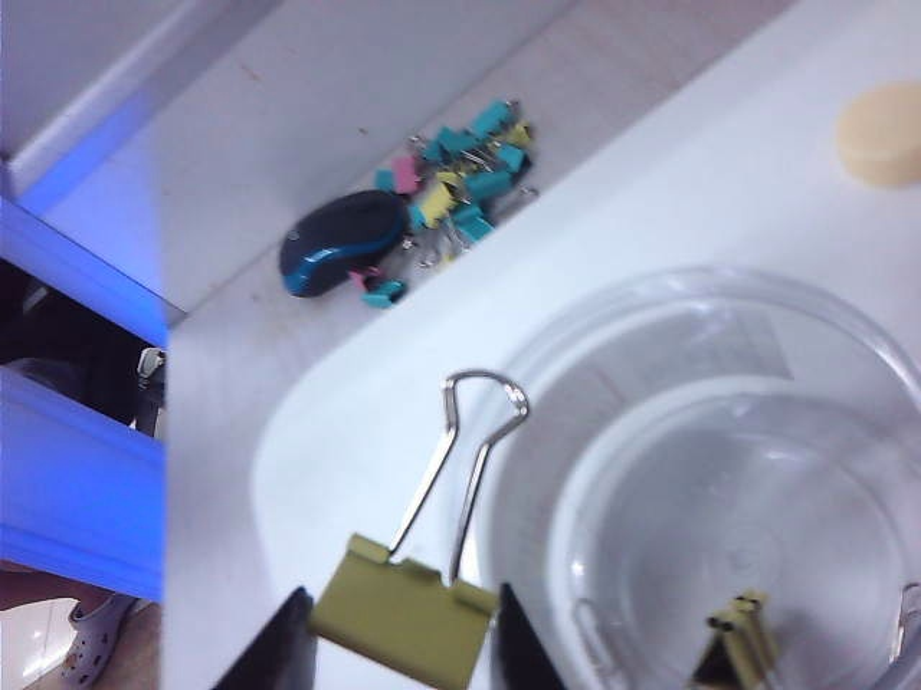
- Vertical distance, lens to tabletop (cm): 25
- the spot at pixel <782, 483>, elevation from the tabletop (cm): 6
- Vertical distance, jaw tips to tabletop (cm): 17
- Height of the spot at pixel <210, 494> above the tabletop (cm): 0
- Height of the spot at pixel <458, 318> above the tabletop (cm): 6
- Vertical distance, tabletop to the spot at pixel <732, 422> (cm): 6
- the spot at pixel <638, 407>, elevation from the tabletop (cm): 7
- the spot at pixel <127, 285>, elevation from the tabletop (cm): 5
